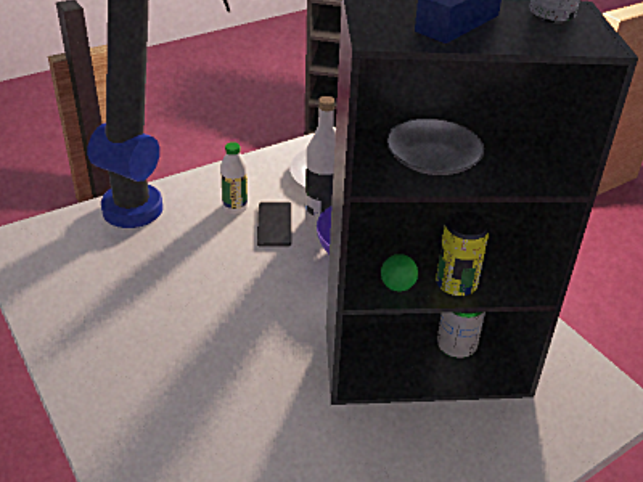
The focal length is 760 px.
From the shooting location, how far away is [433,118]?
1.135m

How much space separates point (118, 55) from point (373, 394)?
0.781 m

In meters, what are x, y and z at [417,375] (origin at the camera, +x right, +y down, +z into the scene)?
(0.168, 0.233, 1.325)

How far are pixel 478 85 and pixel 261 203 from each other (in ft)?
2.324

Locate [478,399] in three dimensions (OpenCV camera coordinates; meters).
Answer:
(0.270, 0.271, 1.298)

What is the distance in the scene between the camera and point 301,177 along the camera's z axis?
1.763 meters

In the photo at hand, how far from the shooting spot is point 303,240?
1.611m

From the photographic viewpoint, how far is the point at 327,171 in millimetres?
1532

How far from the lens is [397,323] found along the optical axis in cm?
141.8

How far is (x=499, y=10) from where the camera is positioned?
0.962 metres

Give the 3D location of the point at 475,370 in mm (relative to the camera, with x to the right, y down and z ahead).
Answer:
(272, 228, 1336)

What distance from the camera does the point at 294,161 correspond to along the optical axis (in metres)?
1.805

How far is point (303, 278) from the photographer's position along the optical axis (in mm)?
1520

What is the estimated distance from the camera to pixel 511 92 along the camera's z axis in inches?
43.74

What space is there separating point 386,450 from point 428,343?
9.35 inches
